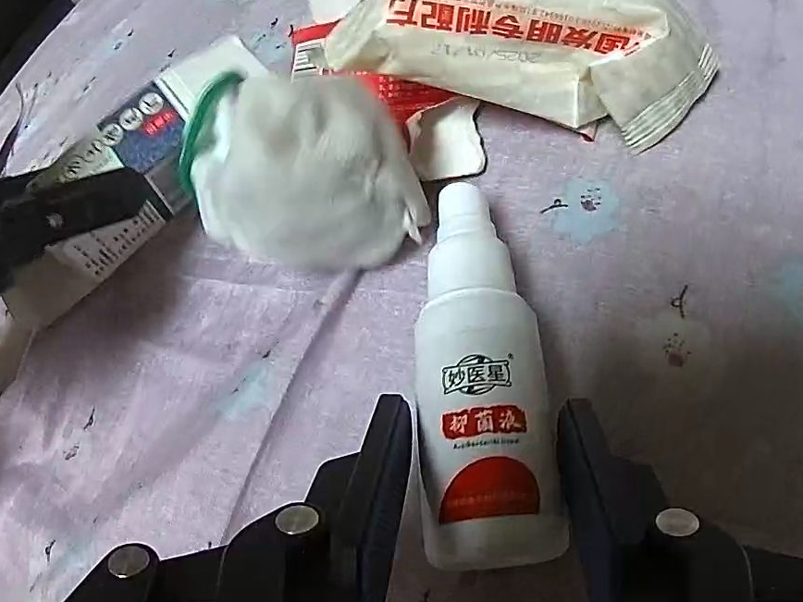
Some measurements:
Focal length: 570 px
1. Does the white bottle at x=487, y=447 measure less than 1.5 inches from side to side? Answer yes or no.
Yes.
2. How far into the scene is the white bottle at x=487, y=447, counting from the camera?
That's 104 millimeters.
